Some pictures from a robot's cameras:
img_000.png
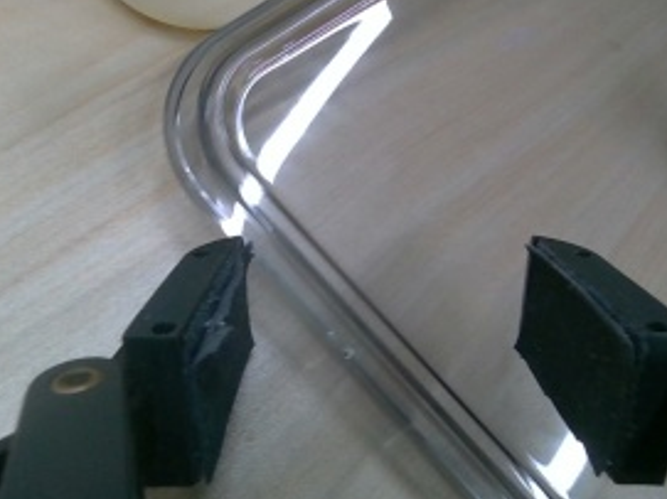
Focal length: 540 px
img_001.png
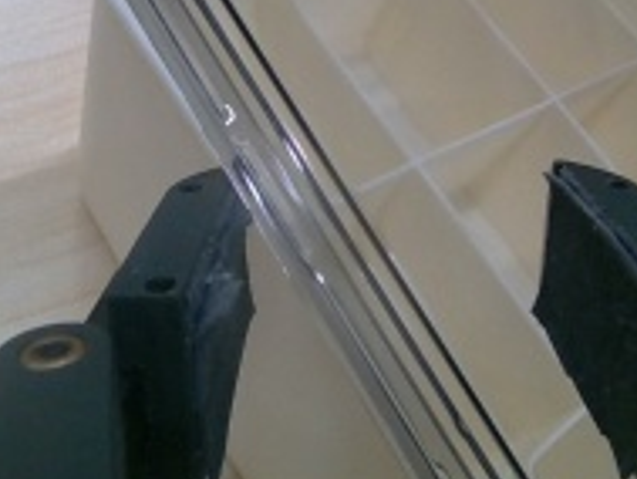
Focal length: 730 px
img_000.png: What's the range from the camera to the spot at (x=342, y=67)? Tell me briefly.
Depth: 15.2cm.
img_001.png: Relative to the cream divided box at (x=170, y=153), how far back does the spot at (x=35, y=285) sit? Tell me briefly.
Around 4.3cm, I think.
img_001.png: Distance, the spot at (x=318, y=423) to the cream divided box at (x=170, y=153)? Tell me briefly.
5.4cm or so.
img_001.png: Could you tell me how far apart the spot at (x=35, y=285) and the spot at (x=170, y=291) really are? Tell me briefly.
They're about 11.3cm apart.
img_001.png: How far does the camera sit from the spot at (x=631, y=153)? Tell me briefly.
21.2cm.
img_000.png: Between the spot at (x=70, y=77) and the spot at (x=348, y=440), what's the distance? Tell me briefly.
Straight line: 10.5cm.
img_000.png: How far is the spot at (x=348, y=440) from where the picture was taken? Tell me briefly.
The camera is 10.7cm from the spot at (x=348, y=440).
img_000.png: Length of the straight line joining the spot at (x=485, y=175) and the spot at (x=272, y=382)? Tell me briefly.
I get 8.3cm.
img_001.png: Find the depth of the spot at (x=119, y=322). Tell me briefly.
It's about 7.3cm away.
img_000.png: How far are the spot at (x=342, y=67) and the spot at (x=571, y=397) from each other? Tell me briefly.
Roughly 10.8cm in a straight line.
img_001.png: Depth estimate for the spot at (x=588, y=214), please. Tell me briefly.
Around 8.6cm.
